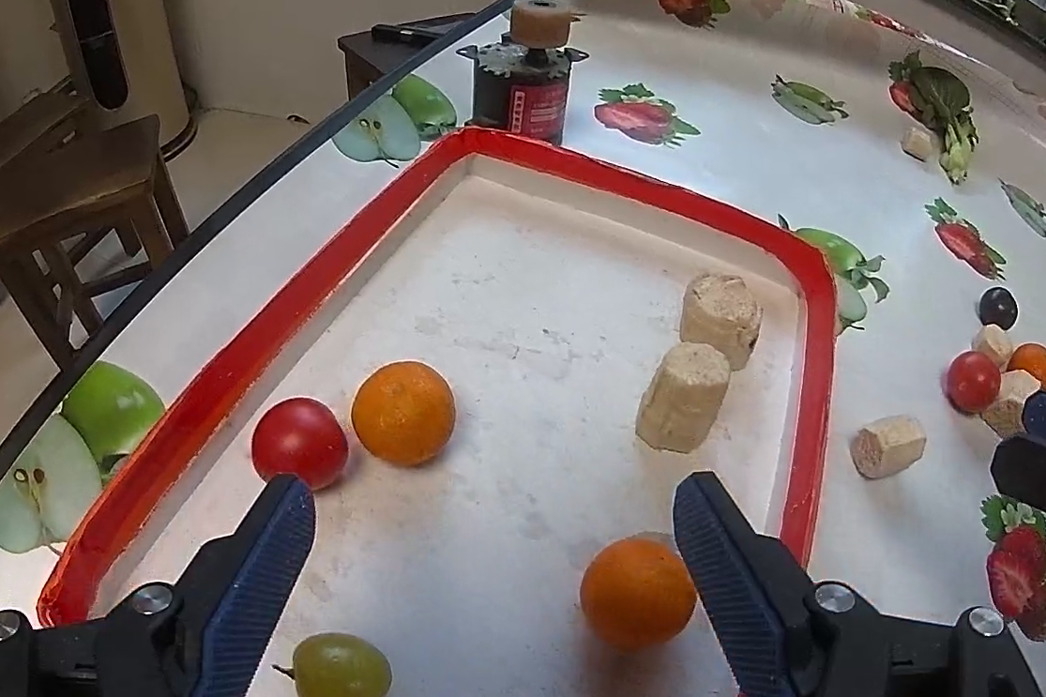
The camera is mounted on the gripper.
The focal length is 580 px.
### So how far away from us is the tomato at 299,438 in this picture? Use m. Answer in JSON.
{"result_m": 0.175}

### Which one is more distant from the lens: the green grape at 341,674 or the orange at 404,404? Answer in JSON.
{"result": "orange"}

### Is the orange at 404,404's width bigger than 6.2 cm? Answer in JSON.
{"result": false}

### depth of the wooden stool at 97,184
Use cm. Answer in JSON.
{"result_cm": 78.8}

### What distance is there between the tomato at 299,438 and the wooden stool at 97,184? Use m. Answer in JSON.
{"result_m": 0.904}

